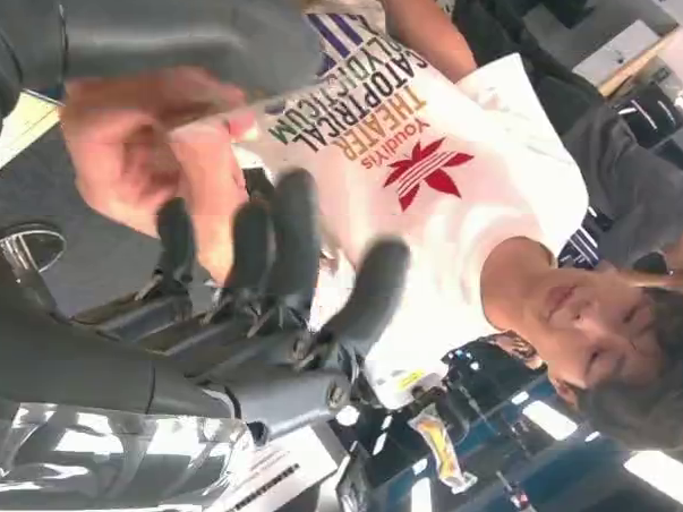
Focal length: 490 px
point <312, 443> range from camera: 707.7 centimeters
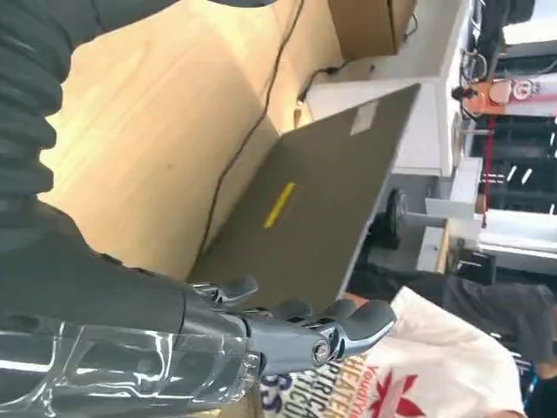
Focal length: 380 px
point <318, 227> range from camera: 37.8 centimeters
